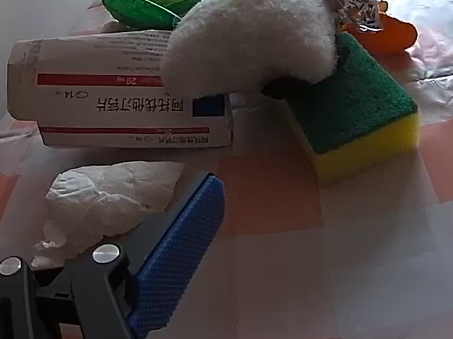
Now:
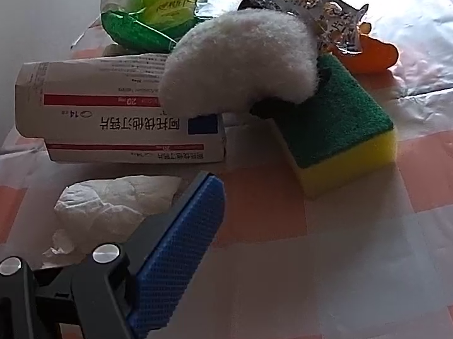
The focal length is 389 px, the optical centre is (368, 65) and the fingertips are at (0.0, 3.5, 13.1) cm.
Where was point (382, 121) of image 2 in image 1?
[405, 103]
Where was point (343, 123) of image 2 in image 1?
[363, 105]
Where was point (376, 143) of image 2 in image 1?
[398, 127]
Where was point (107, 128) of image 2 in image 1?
[104, 110]
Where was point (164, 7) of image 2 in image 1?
out of view
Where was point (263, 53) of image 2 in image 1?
[276, 28]
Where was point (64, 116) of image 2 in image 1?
[58, 96]
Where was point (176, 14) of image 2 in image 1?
out of view
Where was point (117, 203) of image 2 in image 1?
[114, 192]
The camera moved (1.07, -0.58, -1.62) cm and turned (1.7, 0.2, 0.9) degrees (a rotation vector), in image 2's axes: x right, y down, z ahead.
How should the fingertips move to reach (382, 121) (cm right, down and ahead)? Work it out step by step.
In image 1: (405, 103)
Lens distortion: small
With the camera's turn undone = (405, 103) rotated by (-1.7, -0.2, -0.9) degrees = (404, 114)
Shift in x = 404 - 382 = 22 px
Pixels from centre = 404 - 368 = 36 px
Depth = (focal length * move right - pixels from centre * move ahead) / shift = (389 * 1.07 - 36 * (-1.62)) / 22 = (416.23 - (-58.32)) / 22 = 474.55 / 22 = 21.6 cm
Right of the camera = (x - centre x) * depth / focal length = (382 - 368) * 21.6 / 389 = 0.8 cm
Down from the camera = (y - centre y) * depth / focal length = (121 - 65) * 21.6 / 389 = 3.1 cm
Offset = (right, down, depth) - fingertips = (0.8, 3.1, 21.6) - (0.0, 3.5, 13.1) = (0.8, -0.4, 8.5) cm
Between the fingers? no
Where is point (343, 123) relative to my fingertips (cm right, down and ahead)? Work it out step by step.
In image 1: (363, 105)
Lens distortion: small
With the camera's turn undone = (363, 105) rotated by (-1.7, -0.2, -0.9) degrees = (362, 117)
Shift in x = 362 - 343 = 19 px
Pixels from centre = 362 - 368 = -6 px
Depth = (focal length * move right - pixels from centre * move ahead) / shift = (389 * 1.07 - (-6) * (-1.62)) / 19 = (416.23 - 9.72) / 19 = 406.51 / 19 = 21.4 cm
Right of the camera = (x - centre x) * depth / focal length = (343 - 368) * 21.4 / 389 = -1.4 cm
Down from the camera = (y - centre y) * depth / focal length = (123 - 65) * 21.4 / 389 = 3.2 cm
Offset = (right, down, depth) - fingertips = (-1.4, 3.2, 21.4) - (0.0, 3.5, 13.1) = (-1.4, -0.3, 8.3) cm
Between the fingers? no
